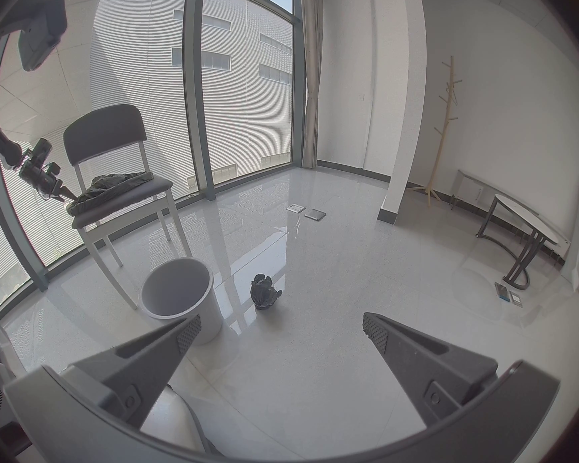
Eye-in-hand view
How much farther off is the spot at pixel <235, 107> than the spot at pixel <410, 113>, in mm? Number only.
585
What's the camera depth reading for the spot at pixel <276, 144>, in mm? Number only.
2092
Judging from the image, how far is the spot at pixel <276, 144> from the spot at pixel <312, 230>, in mm? Number only.
1523
Depth estimate for the spot at pixel <377, 254>, please. (in mm) Number only.
933
